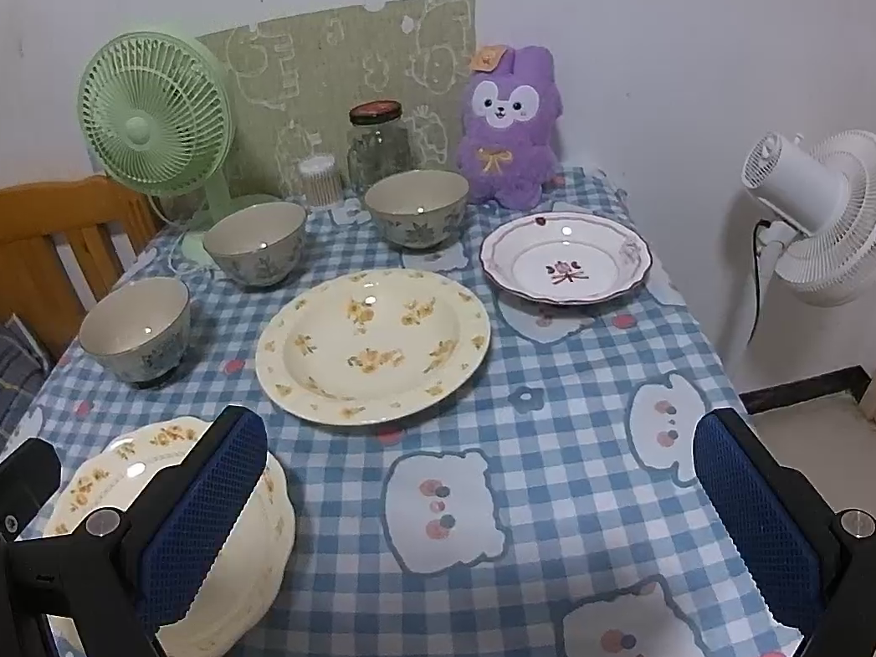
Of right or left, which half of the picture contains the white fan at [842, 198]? right
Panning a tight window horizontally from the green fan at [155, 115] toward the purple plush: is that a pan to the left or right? right
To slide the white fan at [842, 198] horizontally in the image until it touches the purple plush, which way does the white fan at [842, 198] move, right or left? left
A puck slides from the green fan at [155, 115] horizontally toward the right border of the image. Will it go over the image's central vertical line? yes
